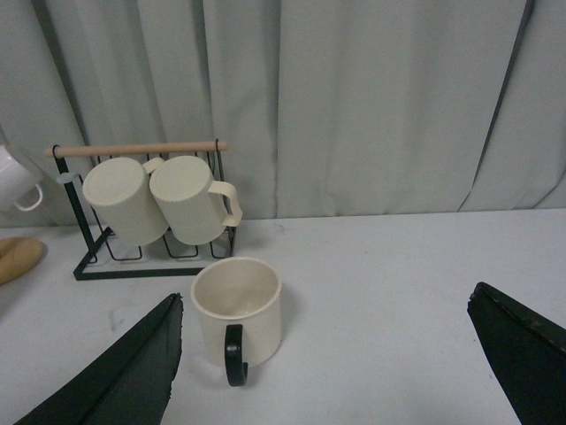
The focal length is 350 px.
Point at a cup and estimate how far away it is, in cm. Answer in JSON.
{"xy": [234, 294], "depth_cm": 43.0}
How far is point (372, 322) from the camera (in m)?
0.43
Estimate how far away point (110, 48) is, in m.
0.45
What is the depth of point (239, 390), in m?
0.36
